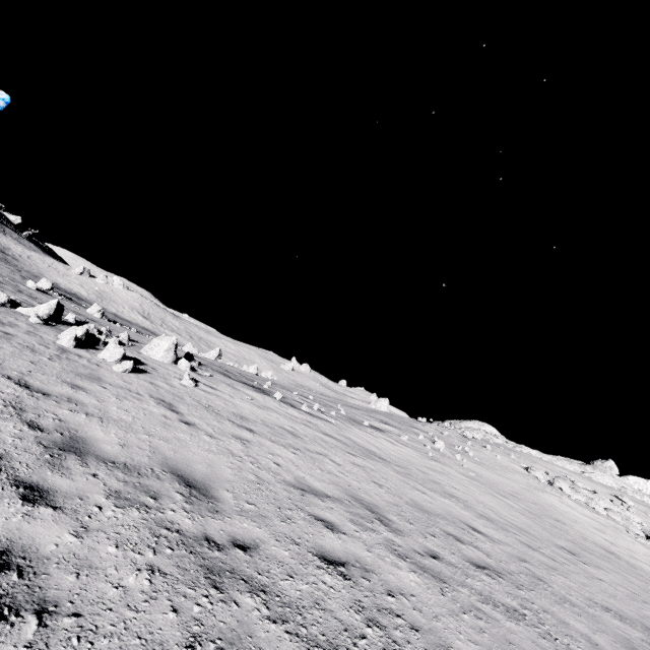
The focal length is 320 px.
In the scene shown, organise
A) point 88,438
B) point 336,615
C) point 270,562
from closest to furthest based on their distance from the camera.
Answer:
point 336,615 → point 270,562 → point 88,438

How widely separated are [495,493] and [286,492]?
44.4ft

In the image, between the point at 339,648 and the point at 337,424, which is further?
the point at 337,424

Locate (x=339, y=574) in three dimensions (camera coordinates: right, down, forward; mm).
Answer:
(196, 3314, 4320)

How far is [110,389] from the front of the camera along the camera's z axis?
300 inches

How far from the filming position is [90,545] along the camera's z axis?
3.04m

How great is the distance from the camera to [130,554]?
3.15m

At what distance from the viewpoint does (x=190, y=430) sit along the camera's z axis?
7172mm

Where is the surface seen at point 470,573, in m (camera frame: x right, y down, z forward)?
(2.80, 4.77, 6.25)

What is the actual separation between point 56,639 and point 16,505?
156 centimetres

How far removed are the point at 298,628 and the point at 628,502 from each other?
35.1 metres

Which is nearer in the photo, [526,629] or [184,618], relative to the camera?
[184,618]

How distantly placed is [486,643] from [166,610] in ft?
13.6

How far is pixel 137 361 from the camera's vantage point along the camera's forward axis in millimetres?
11852

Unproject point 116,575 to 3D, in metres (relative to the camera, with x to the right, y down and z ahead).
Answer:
(-1.83, 2.20, 2.85)

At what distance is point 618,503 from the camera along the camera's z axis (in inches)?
939

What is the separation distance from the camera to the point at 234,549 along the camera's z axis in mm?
3881

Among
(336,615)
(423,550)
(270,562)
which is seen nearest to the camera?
(336,615)

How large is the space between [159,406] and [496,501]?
14.1 m

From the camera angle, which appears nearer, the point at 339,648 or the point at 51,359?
the point at 339,648

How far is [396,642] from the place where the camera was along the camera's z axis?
3.55m

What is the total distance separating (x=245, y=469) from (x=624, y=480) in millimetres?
50993

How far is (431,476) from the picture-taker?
13.2 m
